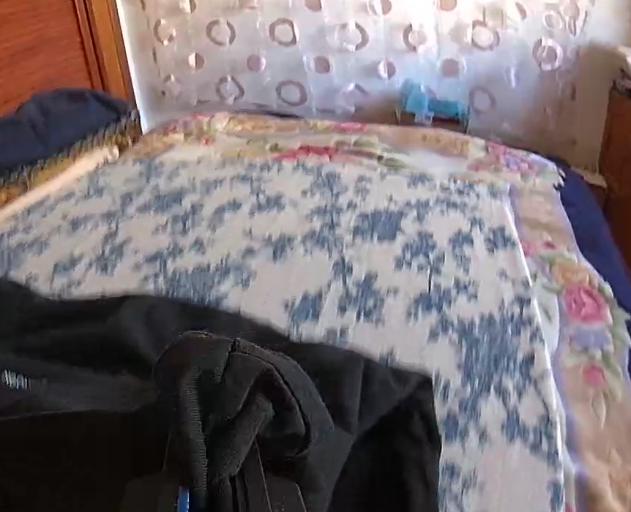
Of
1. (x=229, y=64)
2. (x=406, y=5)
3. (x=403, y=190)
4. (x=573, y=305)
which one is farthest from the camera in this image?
(x=229, y=64)

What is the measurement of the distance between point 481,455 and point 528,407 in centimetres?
4.9

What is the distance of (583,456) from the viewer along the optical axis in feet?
1.574

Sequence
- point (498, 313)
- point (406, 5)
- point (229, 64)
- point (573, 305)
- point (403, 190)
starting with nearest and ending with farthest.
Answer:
point (498, 313) → point (403, 190) → point (573, 305) → point (406, 5) → point (229, 64)

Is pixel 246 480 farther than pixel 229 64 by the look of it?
No

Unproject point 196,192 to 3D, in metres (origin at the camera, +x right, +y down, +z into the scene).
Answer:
(-0.119, -0.067, 0.454)

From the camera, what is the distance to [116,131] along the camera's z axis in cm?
58.0

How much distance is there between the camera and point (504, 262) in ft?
1.181

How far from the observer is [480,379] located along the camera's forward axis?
255 mm

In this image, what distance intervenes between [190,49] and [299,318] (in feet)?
7.268

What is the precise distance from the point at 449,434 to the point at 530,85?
2008mm

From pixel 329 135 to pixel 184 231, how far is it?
108.1 cm

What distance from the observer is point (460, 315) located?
0.303 metres

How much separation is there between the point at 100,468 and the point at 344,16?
2120 mm

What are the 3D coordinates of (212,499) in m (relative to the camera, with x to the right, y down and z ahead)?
(-0.019, 0.048, 0.080)

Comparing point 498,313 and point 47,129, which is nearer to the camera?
point 498,313

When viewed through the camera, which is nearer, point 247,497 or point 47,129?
point 247,497

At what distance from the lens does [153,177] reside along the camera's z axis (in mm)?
497

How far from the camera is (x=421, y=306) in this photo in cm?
31.0

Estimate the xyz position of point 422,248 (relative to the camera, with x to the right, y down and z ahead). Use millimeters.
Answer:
(88, -8, 369)

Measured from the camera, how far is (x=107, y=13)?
193.1cm

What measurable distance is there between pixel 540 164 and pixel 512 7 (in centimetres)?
84.9

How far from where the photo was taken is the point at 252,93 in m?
2.189
